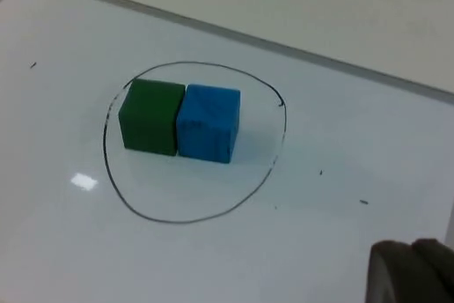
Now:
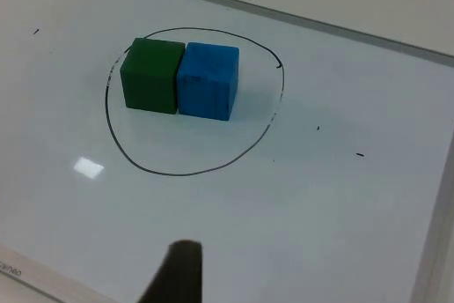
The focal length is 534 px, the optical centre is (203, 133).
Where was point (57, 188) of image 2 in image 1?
[53, 237]
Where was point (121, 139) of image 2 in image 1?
[120, 183]
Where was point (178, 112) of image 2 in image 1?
[177, 154]
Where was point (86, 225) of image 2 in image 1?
[83, 279]
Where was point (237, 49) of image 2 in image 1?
[238, 92]
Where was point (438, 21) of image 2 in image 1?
[443, 56]
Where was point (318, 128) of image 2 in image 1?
[320, 172]
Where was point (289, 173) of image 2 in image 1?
[291, 223]
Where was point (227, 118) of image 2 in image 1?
[228, 161]
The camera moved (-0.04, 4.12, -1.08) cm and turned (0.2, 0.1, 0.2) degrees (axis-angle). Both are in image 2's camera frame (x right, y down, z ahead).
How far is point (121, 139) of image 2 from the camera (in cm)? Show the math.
Same point in image 1: (120, 183)
Lens distortion: small
Corrected for the turn = (120, 183) rotated by (-0.2, -0.1, -0.2) degrees = (119, 185)
Disparity in y = 185 - 139 = 46 px
Pixels from centre = 185 - 133 = 52 px
Depth = (focal length * move down - pixels from centre * move ahead) / disparity = (534 * 4.12 - 52 * (-1.08)) / 46 = (2200.08 - (-56.16)) / 46 = 2256.24 / 46 = 49.0 cm
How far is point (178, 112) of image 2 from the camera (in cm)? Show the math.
Same point in image 1: (177, 154)
Lens distortion: small
Corrected for the turn = (177, 154) rotated by (-0.2, -0.1, -0.2) degrees = (176, 156)
Disparity in y = 156 - 112 = 44 px
Pixels from centre = 156 - 133 = 23 px
Depth = (focal length * move down - pixels from centre * move ahead) / disparity = (534 * 4.12 - 23 * (-1.08)) / 44 = (2200.08 - (-24.84)) / 44 = 2224.92 / 44 = 50.6 cm
